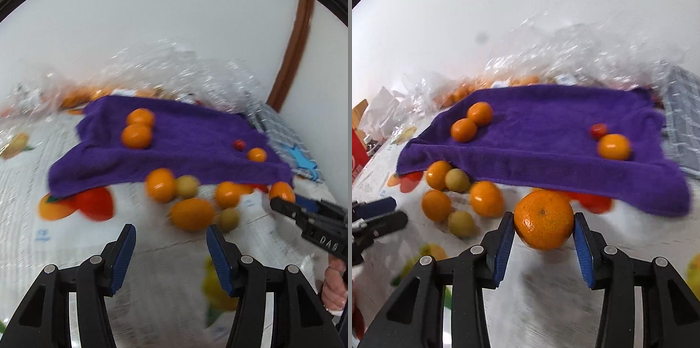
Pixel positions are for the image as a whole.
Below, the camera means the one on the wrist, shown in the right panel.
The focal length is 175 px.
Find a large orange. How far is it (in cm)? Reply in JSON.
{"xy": [543, 220], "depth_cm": 10.2}
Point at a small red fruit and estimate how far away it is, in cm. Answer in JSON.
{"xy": [598, 129], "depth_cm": 20.8}
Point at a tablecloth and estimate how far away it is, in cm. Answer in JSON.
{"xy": [639, 248], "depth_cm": 11.8}
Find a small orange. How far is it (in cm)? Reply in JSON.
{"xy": [614, 147], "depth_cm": 17.0}
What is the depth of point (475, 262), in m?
0.068
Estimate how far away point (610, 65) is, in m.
0.303
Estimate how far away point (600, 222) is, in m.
0.143
